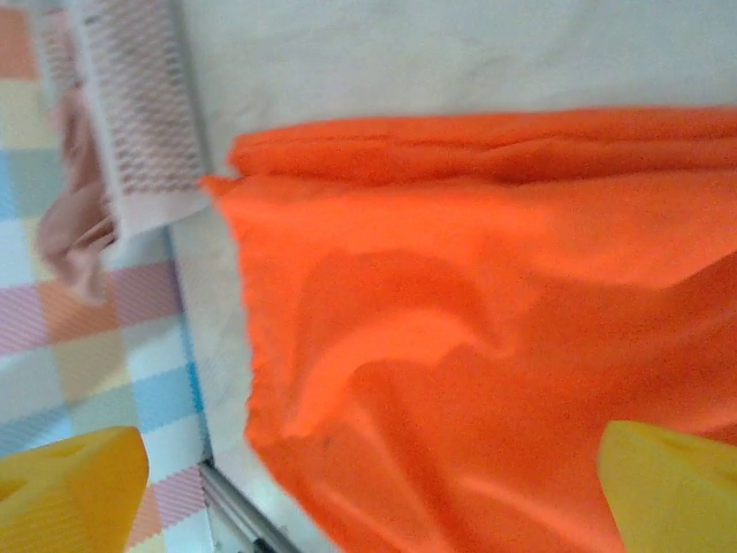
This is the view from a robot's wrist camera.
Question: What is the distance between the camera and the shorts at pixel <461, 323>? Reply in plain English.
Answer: The range from the camera to the shorts at pixel <461, 323> is 23.4 cm.

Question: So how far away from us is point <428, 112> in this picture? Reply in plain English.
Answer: The distance between the camera and point <428, 112> comes out to 24.4 cm.

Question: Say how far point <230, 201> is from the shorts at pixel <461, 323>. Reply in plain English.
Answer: Measured point to point, point <230, 201> and the shorts at pixel <461, 323> are 21.1 cm apart.

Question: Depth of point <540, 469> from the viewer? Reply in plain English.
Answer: Point <540, 469> is at a depth of 20.8 cm.

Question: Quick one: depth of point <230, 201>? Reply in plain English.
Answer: The camera depth at point <230, 201> is 35.2 cm.

